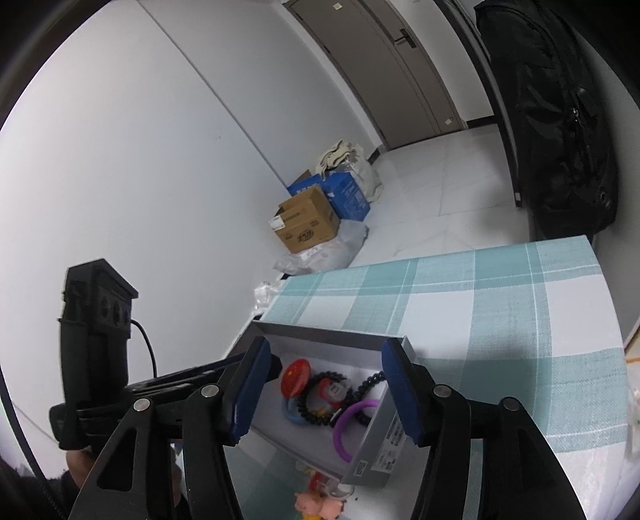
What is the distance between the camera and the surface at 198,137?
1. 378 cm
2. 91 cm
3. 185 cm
2. 91 cm
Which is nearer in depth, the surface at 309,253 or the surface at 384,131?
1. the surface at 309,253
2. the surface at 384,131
1. the surface at 309,253
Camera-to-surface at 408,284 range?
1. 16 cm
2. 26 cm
2. 26 cm
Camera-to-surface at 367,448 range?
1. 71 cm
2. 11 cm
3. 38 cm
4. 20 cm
2. 11 cm
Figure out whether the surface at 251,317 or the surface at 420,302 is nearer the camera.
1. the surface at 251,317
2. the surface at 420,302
2. the surface at 420,302
